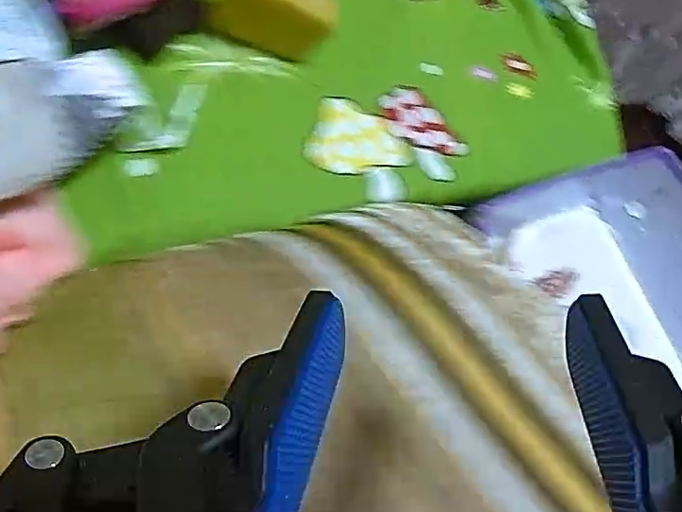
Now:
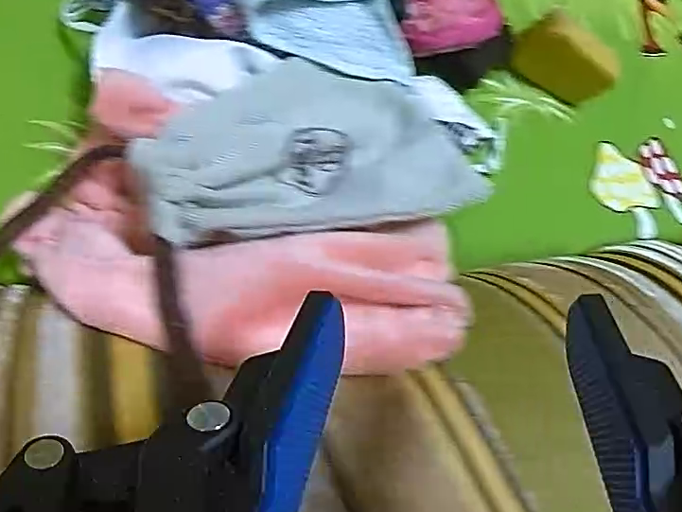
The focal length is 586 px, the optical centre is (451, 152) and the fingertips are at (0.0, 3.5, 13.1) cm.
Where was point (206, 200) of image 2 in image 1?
out of view
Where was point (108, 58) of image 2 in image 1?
out of view
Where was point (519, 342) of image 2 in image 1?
[100, 339]
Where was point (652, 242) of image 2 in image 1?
[378, 206]
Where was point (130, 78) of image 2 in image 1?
out of view
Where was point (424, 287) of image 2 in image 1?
out of view
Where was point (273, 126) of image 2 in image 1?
out of view
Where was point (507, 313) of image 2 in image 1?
[98, 306]
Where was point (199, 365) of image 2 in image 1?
out of view
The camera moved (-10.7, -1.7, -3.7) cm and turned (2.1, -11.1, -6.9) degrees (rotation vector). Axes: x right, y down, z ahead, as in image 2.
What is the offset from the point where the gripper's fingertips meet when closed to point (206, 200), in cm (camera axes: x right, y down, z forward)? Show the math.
In image 1: out of view, so can't triangulate
Estimated depth: about 18.2 cm
Right of the camera: about -8.1 cm
Down from the camera: about 1.6 cm
From the fingertips = (right, down, depth) - fingertips = (-8.1, 1.6, 18.2) - (0.0, 3.5, 13.1) = (-8.1, -1.9, 5.1) cm
Between the fingers? no
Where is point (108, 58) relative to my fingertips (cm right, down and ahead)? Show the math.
In image 1: out of view, so can't triangulate
Estimated depth: about 21.0 cm
Right of the camera: about -14.2 cm
Down from the camera: about -3.9 cm
From the fingertips = (right, down, depth) - fingertips = (-14.2, -3.9, 21.0) - (0.0, 3.5, 13.1) = (-14.2, -7.4, 7.9) cm
Between the fingers? no
